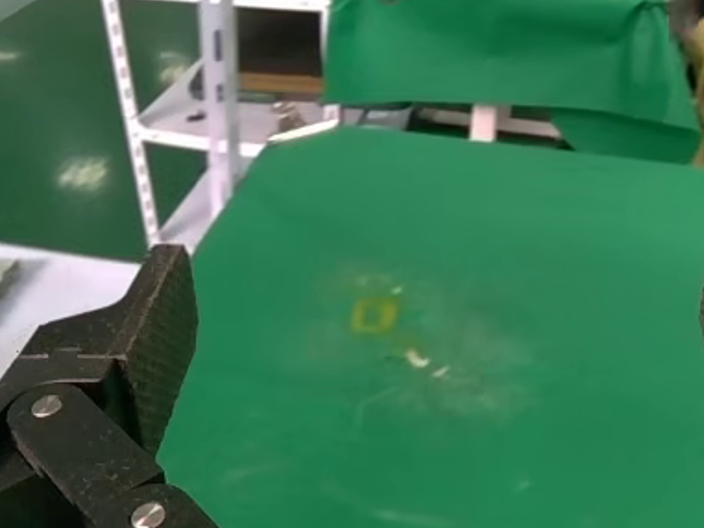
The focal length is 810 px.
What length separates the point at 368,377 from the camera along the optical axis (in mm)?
558

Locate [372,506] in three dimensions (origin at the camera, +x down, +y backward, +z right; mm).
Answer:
(143, -485, 13)

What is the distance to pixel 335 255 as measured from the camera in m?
0.652

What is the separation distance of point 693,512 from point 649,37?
107.0 centimetres

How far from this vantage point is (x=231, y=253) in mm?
651

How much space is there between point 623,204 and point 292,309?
32.1 cm

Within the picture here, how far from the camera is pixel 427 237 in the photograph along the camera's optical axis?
67.0 cm

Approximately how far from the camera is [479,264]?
64.8cm

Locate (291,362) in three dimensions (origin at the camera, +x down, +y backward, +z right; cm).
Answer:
(6.8, -56.6, -4.1)

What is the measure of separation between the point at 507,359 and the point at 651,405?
0.102m

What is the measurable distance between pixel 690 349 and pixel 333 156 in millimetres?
357

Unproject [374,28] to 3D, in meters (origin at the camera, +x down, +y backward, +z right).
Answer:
(-0.423, -1.419, 0.041)

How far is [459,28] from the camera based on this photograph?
4.614 feet

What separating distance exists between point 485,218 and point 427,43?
0.820 meters

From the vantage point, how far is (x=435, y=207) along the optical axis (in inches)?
27.65

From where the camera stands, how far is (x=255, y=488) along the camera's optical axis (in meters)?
0.492

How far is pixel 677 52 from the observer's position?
135.6 cm

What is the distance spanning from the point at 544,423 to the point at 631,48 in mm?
1046
